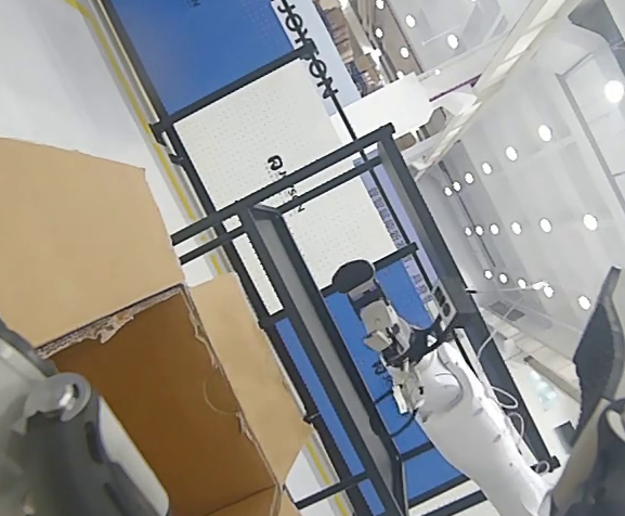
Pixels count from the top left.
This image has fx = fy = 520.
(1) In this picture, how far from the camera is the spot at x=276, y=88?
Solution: 10.6 ft from the camera.
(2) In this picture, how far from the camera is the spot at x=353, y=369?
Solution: 4.5 ft from the camera.
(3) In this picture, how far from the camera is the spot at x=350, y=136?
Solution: 10.4 ft from the camera.
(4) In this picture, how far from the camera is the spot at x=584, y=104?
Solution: 18.0 ft from the camera.
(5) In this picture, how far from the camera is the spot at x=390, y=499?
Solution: 3.6 ft from the camera.
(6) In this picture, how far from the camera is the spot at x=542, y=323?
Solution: 21.5 ft from the camera.
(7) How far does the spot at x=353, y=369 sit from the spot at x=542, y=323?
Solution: They're about 19.6 ft apart.
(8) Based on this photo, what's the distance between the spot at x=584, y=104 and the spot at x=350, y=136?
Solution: My estimate is 12.3 ft.
